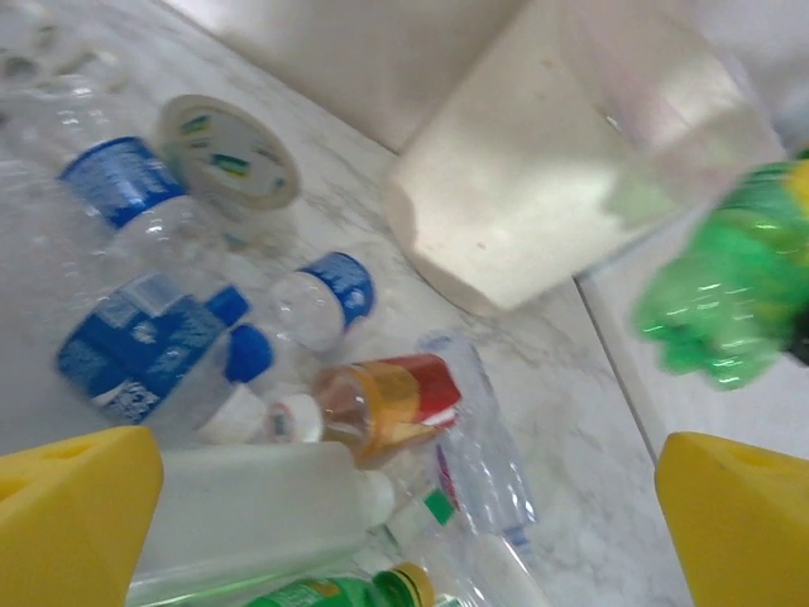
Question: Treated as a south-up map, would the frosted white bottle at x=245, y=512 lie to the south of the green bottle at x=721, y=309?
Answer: no

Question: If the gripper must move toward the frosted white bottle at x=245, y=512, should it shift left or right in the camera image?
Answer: left

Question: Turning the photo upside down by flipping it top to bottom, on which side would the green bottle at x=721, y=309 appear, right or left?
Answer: right

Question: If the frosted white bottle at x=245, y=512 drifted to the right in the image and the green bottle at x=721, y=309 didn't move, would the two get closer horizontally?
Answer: yes

